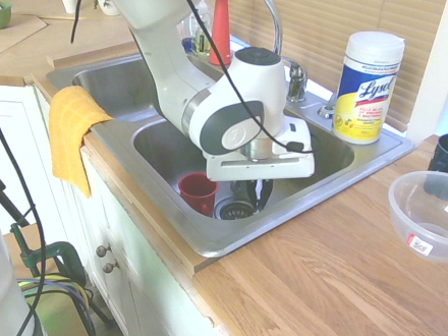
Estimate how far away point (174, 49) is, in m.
0.578
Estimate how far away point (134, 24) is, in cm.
44.1
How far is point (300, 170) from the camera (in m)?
0.724
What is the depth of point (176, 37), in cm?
56.9
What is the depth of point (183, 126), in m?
0.594
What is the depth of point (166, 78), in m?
0.606
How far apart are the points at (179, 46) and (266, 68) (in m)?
0.132
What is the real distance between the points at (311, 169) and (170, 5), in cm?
41.9
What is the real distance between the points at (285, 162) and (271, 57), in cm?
21.1
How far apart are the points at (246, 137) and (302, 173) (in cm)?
19.2
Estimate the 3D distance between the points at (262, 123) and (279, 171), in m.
0.163
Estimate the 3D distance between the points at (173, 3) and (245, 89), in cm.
19.1
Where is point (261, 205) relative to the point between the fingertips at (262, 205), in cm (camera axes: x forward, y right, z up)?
-1.6, -0.4, 0.2
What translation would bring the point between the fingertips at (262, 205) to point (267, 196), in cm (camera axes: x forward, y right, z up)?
-3.6, 0.6, 2.2
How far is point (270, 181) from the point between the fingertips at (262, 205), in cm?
8.2
